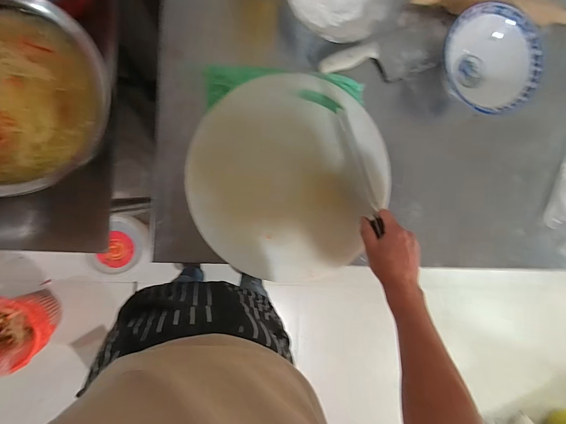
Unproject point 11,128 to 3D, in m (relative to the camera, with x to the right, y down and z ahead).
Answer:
(-0.390, -0.120, 0.408)

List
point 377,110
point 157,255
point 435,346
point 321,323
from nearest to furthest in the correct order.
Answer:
point 435,346 → point 157,255 → point 377,110 → point 321,323

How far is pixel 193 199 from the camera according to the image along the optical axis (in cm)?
50.3

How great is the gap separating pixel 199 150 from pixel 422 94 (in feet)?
1.469

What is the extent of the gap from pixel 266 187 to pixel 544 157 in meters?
0.604

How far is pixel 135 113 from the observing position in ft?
3.095

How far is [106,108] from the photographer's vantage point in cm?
43.1

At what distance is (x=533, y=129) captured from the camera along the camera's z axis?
684 mm

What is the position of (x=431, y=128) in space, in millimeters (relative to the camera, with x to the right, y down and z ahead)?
(299, -170, 605)

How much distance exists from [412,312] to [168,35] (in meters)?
0.587

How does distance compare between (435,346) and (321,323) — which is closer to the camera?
(435,346)

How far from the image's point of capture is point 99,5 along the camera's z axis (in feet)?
1.737

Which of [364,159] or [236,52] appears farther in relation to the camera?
[236,52]

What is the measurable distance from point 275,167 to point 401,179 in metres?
0.268

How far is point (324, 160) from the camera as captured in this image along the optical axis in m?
0.552

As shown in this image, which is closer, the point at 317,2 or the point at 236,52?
the point at 317,2

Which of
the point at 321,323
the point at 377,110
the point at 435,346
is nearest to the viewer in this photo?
the point at 435,346

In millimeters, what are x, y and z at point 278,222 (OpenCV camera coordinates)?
(-9, 20, 563)

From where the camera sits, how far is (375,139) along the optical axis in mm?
564

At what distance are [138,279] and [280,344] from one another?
0.956 m

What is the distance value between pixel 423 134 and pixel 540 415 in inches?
86.48

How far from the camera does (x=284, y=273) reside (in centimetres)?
55.7

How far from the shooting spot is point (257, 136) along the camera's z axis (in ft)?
1.757
